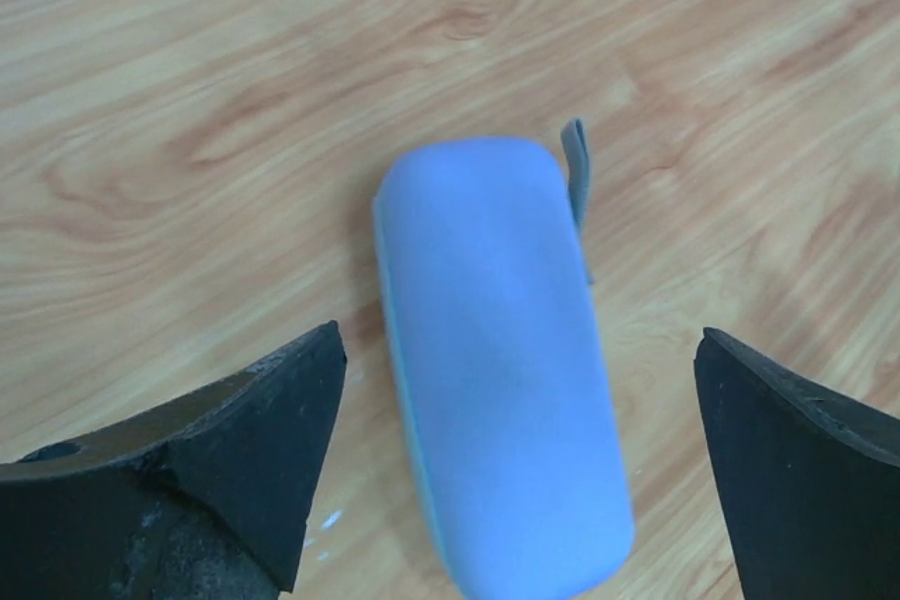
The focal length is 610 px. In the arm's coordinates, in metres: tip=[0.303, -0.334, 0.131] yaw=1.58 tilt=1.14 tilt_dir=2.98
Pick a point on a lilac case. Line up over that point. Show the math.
Lilac case: at (484, 288)
Where the gripper would land: (453, 359)
Offset right in the image ≈ 0.009 m
Offset up in the image ≈ 0.025 m
Image right, in the arm's axes = (cos(yaw), sin(yaw)) = (cos(1.58), sin(1.58)) = (-0.009, 1.000)
Image up, in the arm's axes = (-sin(yaw), cos(yaw)) = (-1.000, -0.009)
Move = offset right · image right + offset up · image up = 0.009 · (-0.009, 1.000) + 0.025 · (-1.000, -0.009) = (-0.025, 0.009) m
New position = tip + move = (0.303, -0.334) + (-0.025, 0.009) = (0.278, -0.325) m
Length of the move = √((-0.025)² + 0.009²) = 0.027 m
Lined up before moving (within 0.02 m)? 0.027 ≥ 0.02, so no
